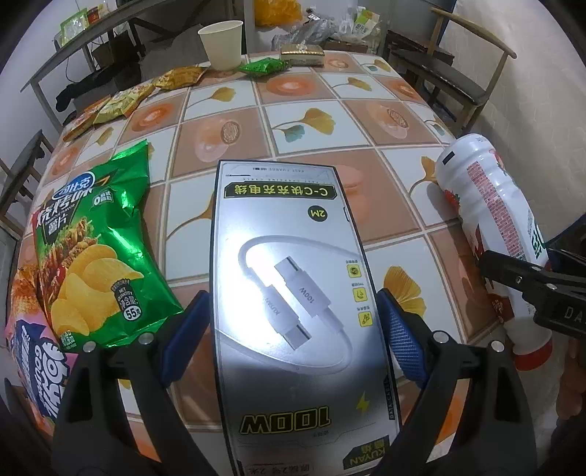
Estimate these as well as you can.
How far is pixel (142, 334) from where the picture was taken, in cm?
6.8 centimetres.

What's the depth to pixel (225, 130), in cm?
21.0 centimetres.

From the camera, how far is pixel (129, 155), in cm?
18.9 centimetres.

